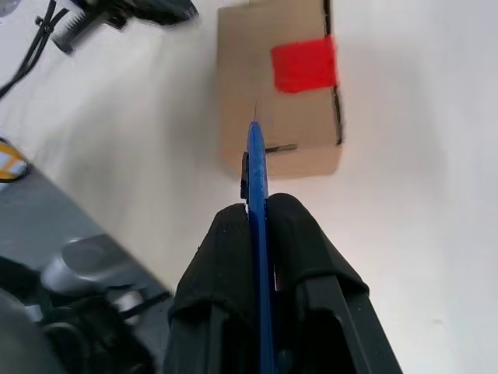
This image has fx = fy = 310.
1. Is the red tape at [303, 65] under 0.032 m across? (yes/no)
No.
2. For the red tape at [303, 65] to reach the location of the box at [315, 117], what distances along the camera's left/right, up/down and forward/back are needed? (Unit: metres) Count right and down and forward as positive.
0.006, 0.045, -0.015
